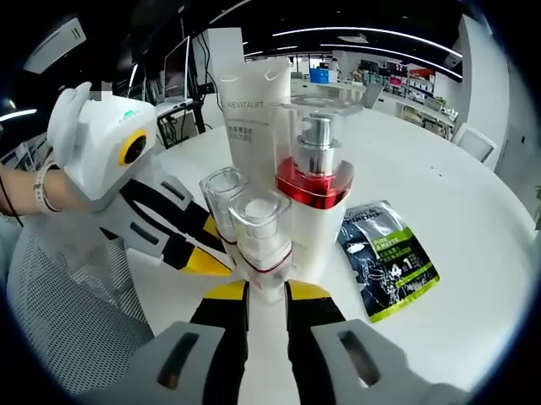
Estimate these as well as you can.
Find the distance between the dark green-edged sachet near (387, 257) and the camera. Report lengths in m. A rough figure will do.

0.17 m

If I'm looking through this camera, how far away is the surface at (206, 233), in m? A rough figure will do.

0.16 m

In terms of depth, which comes first from the camera: the small bottle near (264, 240) or the surface at (412, 229)?

The small bottle near (264, 240)

What's the camera's distance to the surface at (226, 62), in m? A rough figure will do.

3.08 m

Find the distance between the surface at (172, 288) and the camera. Report lengths in m. A rough figure will do.

0.17 m

Of the surface at (157, 295) and the surface at (310, 229), which is a longer way from the camera?

The surface at (157, 295)

How far is the surface at (347, 160) from me, looking through this camera, in m? A rough figure will do.

0.35 m

How long would a straight line from the surface at (310, 229) to the small bottle near (264, 240) be, in m? A rough figure will do.

0.03 m

